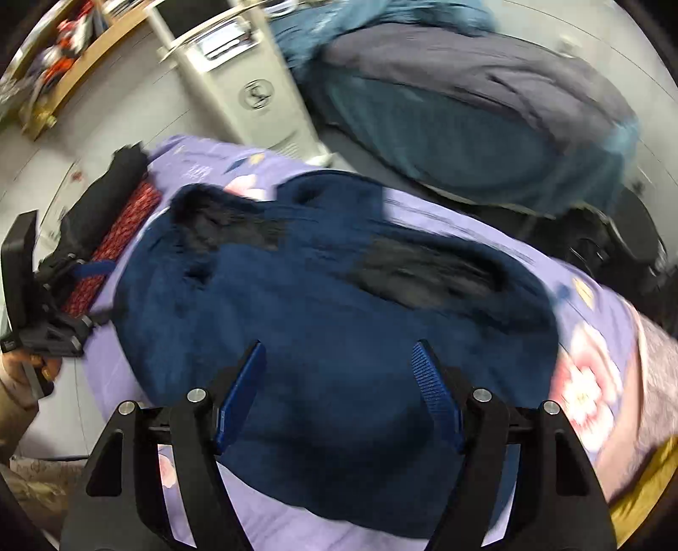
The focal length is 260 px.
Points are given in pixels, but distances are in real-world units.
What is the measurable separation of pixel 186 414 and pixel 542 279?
406 millimetres

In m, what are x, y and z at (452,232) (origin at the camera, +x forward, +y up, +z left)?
(0.351, 0.065, -0.169)

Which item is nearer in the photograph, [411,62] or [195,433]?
[195,433]

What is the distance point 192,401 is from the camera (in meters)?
0.06

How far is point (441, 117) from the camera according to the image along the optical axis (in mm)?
601

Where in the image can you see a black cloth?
[106,195]

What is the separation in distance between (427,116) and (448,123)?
0.09 metres

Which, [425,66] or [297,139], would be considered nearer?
[425,66]

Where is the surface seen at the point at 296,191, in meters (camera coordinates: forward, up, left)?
(0.395, 0.137, 0.063)

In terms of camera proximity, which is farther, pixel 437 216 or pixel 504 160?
pixel 504 160

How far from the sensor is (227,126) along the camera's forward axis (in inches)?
38.89

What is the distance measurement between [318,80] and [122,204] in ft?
3.64

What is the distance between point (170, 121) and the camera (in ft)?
3.87

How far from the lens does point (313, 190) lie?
0.39 meters

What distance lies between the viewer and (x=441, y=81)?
0.51 m

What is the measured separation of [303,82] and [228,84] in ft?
1.65

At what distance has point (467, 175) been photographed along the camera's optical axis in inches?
27.73

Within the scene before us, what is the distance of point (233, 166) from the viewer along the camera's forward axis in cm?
57.1
